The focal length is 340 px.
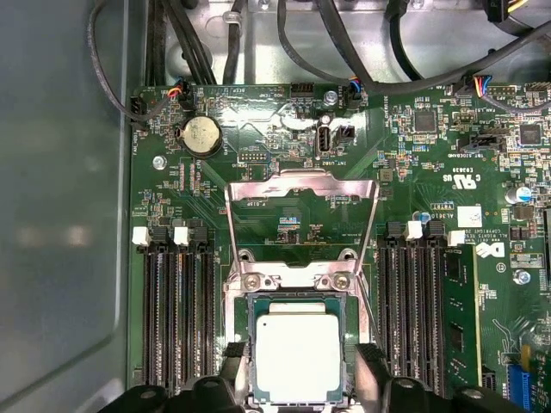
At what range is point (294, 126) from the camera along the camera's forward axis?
0.188m

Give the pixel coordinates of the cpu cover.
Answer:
(300,181)

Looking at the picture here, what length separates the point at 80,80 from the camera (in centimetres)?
14.5

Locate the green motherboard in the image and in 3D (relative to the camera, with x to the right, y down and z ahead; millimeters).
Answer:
(171, 155), at (-56, -31, 187)

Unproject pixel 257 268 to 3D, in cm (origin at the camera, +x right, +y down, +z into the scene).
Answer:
(-0.8, 2.9, 17.8)

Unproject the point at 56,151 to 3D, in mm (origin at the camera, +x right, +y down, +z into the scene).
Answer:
(-83, -23, 129)

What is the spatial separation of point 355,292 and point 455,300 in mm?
47

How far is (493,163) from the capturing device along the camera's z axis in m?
0.185

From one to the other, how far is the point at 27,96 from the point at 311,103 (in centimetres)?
13.0

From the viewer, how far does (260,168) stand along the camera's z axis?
186 mm

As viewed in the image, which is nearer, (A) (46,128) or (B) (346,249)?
(A) (46,128)

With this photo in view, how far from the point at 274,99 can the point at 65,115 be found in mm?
102

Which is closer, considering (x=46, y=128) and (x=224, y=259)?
(x=46, y=128)

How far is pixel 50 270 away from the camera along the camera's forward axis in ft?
0.410

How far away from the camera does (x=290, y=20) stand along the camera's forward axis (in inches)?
8.12

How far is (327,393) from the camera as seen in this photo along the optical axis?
6.78 inches

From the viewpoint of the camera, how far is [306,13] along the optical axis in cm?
20.7

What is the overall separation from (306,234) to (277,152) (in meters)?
0.047
